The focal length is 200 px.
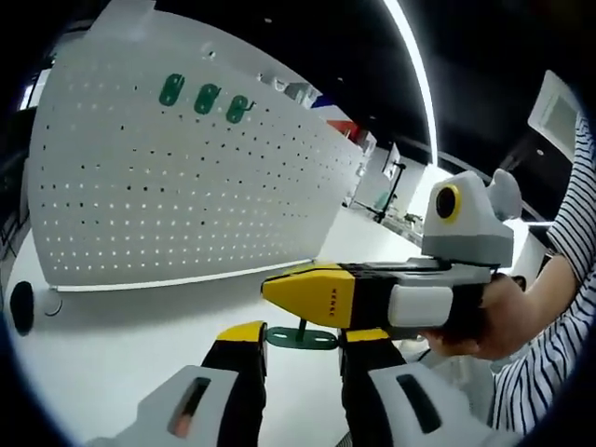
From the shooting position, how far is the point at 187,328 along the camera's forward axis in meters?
0.24

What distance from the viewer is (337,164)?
0.47 metres

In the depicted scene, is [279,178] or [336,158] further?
[336,158]

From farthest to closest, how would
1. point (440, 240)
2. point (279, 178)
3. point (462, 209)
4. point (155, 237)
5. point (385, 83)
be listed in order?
point (385, 83) > point (279, 178) > point (155, 237) > point (440, 240) > point (462, 209)

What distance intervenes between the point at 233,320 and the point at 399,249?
1.26 metres

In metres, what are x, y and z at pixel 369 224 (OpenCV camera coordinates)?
(0.597, -0.041, 1.624)

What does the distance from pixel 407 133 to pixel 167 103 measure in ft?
16.13

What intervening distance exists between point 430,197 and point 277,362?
0.961 ft

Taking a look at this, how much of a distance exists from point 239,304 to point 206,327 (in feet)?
0.29

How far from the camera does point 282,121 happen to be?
302 millimetres

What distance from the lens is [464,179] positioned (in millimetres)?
92

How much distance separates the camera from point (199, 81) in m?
0.18

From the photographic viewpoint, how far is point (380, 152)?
482.3 cm

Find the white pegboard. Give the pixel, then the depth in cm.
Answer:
(168,186), 22.7 cm

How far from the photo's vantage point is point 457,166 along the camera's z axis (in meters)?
3.82

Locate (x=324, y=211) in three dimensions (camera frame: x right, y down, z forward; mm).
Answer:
(67, -48, 531)

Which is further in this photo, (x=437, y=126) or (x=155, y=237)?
(x=437, y=126)

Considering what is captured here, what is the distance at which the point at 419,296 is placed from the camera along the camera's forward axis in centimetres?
7.2
